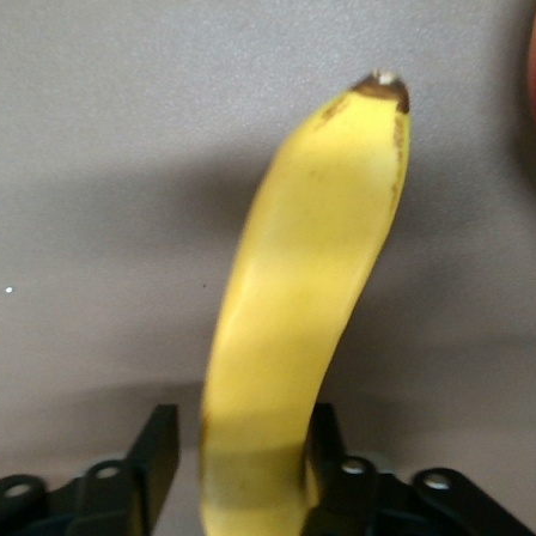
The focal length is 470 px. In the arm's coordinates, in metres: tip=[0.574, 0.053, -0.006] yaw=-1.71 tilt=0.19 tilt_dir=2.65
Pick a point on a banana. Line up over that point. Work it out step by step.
Banana: pixel (300, 309)
Spot straight below the gripper: (245, 429)
Offset right in the image ≈ 0.019 m
Offset up in the image ≈ 0.056 m
Image right, in the arm's axes = (cos(yaw), sin(yaw)) = (cos(-1.71), sin(-1.71)) = (-0.139, -0.990)
Image up, in the arm's axes = (-sin(yaw), cos(yaw)) = (0.990, -0.139)
Move = offset right × image right + offset up × image up = 0.019 × (-0.139, -0.990) + 0.056 × (0.990, -0.139) = (0.053, -0.027) m
Target = tip + move = (0.574, 0.053) + (0.053, -0.027) = (0.627, 0.026) m
Length of the move = √(0.053² + (-0.027)²) = 0.059 m
Lined up to begin with (within 0.02 m)? 0.059 ≥ 0.02, so no
